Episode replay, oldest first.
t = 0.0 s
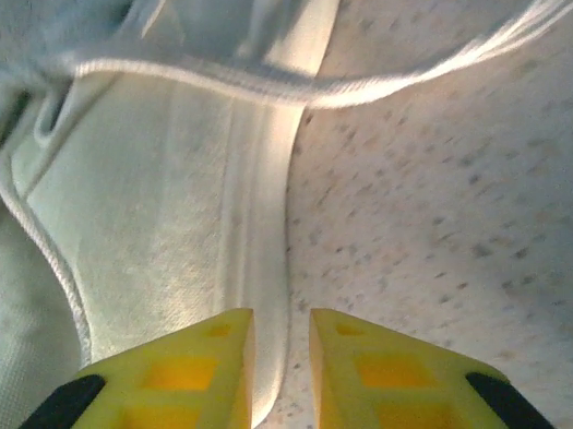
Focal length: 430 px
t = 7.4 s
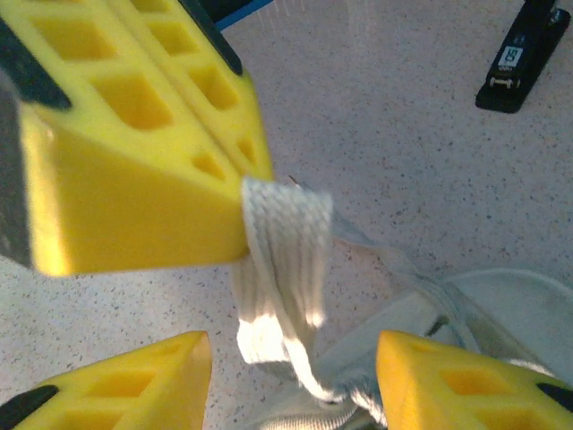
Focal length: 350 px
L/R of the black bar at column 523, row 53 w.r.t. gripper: right
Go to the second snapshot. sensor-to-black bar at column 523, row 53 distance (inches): 11
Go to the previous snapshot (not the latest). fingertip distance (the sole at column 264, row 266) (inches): 2
